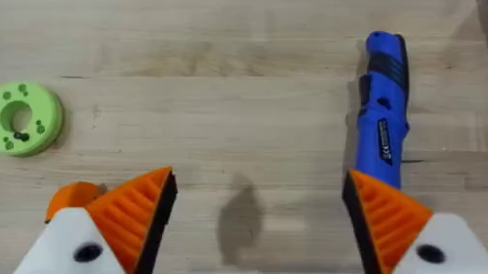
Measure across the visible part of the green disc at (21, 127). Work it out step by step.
Actual span ≈ 8.8 cm
Opposite edges: (21, 82), (21, 156)
Span in the image = 156 - 82 = 74 px
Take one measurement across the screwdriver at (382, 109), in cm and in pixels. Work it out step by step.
Actual span ≈ 4.8 cm
Opposite edges: (360, 109), (406, 110)
Span in the image = √((406 - 360)² + (110 - 109)²) = 46 px
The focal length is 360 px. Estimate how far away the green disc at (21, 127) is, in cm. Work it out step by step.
Distance = focal length · actual span / span in the image = 360 · 8.8 / 74 = 42.8 cm
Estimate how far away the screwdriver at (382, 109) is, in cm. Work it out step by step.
Distance = focal length · actual span / span in the image = 360 · 4.8 / 46 = 37.6 cm
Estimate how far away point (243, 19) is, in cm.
44.9
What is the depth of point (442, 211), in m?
0.401
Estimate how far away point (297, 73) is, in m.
0.434
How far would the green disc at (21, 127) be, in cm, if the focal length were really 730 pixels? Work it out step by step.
Distance = focal length · actual span / span in the image = 730 · 8.8 / 74 = 86.8 cm
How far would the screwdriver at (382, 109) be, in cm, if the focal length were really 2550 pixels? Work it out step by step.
Distance = focal length · actual span / span in the image = 2550 · 4.8 / 46 = 266.1 cm
